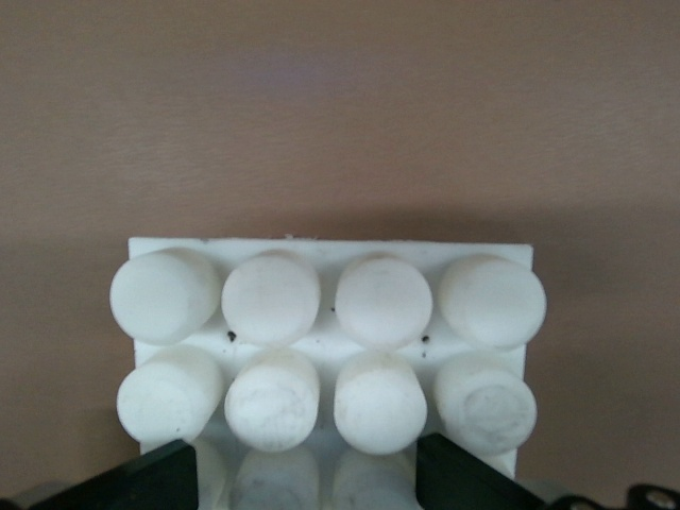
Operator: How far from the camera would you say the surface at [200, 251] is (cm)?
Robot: About 11.3 centimetres.
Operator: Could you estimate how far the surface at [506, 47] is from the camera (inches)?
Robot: 5.0 inches or so.
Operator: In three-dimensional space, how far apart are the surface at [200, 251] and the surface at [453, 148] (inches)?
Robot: 3.3 inches or so.
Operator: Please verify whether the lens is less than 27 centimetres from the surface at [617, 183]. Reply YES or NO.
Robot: YES
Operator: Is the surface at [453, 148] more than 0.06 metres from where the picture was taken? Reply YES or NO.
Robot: YES
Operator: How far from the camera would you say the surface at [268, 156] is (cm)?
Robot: The depth is 13.1 centimetres.
